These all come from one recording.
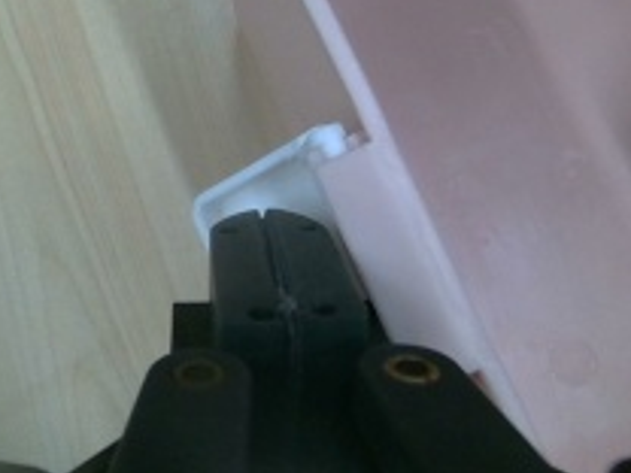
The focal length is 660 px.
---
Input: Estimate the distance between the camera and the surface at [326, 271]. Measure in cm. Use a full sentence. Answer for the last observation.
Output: The z-distance from the camera to the surface at [326, 271] is 9.1 centimeters.
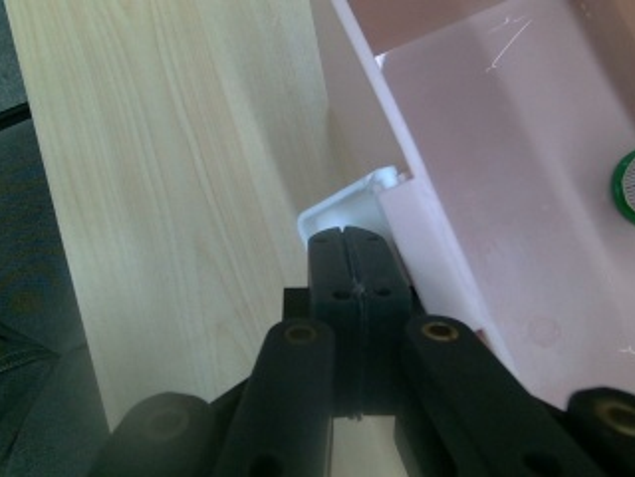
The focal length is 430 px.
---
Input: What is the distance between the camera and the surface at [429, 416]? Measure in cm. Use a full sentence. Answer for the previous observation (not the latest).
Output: The camera is separated from the surface at [429, 416] by 6.7 centimeters.
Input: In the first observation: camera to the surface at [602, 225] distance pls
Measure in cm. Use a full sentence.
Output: The surface at [602, 225] is at a depth of 21.7 centimeters.
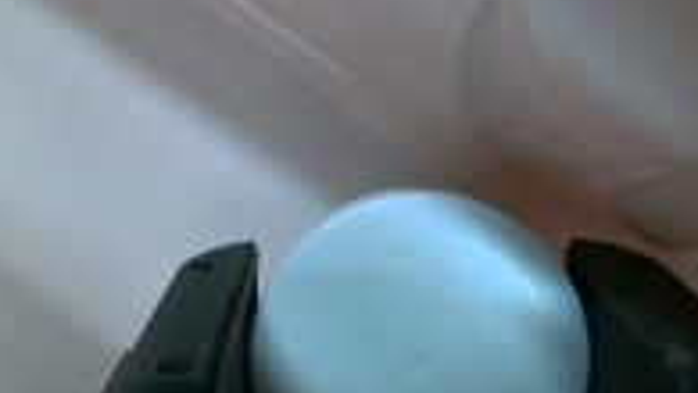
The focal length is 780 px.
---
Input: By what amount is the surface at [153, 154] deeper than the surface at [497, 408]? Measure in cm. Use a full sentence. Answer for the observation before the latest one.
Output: With the surface at [497, 408] set to zero depth, the surface at [153, 154] sits at 17.2 centimeters.
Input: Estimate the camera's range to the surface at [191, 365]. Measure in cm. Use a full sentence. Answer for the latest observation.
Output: The camera sees the surface at [191, 365] at a depth of 7.5 centimeters.
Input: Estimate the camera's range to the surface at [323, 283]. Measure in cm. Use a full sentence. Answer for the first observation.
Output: Along the camera's viewing axis, the surface at [323, 283] is 8.8 centimeters out.
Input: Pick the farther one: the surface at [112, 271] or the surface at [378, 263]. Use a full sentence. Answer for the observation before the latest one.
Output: Between the surface at [112, 271] and the surface at [378, 263], the more distant from the lens is the surface at [112, 271].
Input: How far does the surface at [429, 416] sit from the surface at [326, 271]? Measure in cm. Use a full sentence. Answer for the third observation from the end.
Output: The surface at [326, 271] and the surface at [429, 416] sit about 2.9 centimeters from each other.
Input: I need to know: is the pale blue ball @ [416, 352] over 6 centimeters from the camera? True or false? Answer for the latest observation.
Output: true
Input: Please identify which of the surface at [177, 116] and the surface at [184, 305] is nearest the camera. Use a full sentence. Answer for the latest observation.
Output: Of the surface at [177, 116] and the surface at [184, 305], nearest the camera position is the surface at [184, 305].
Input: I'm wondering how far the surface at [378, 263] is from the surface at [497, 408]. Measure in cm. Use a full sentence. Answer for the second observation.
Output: The Euclidean distance from the surface at [497, 408] to the surface at [378, 263] measures 4.1 centimeters.
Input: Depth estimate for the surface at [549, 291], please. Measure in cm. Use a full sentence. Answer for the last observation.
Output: The surface at [549, 291] has a depth from the camera of 8.4 centimeters.
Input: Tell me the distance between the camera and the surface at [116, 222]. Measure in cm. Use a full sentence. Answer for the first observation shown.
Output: Relative to the camera, the surface at [116, 222] sits at a depth of 21.2 centimeters.
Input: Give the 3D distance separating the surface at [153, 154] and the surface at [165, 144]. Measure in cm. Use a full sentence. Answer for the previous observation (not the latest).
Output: Taking depth into account, the surface at [153, 154] and the surface at [165, 144] are 0.8 centimeters apart.
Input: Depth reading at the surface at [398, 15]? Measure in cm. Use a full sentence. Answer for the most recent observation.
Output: The surface at [398, 15] lies at roughly 14.4 centimeters from the camera.
